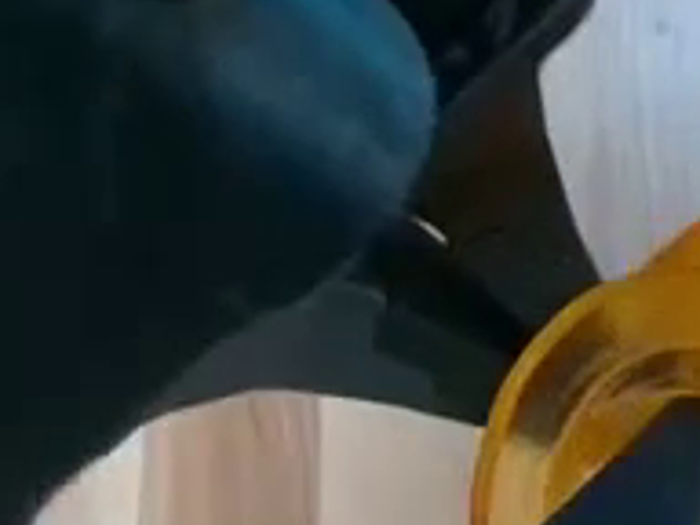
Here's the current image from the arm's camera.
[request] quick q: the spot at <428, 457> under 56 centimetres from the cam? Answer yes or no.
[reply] Yes.
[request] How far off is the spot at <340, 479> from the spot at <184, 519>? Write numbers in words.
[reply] Four centimetres.
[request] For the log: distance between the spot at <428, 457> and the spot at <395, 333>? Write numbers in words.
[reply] Fourteen centimetres.
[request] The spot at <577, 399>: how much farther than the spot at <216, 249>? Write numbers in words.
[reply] Five centimetres.
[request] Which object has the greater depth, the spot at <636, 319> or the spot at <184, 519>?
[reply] The spot at <184, 519>.
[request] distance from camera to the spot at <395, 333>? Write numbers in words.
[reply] Thirteen centimetres.
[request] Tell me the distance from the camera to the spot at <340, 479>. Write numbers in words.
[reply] Twenty-eight centimetres.
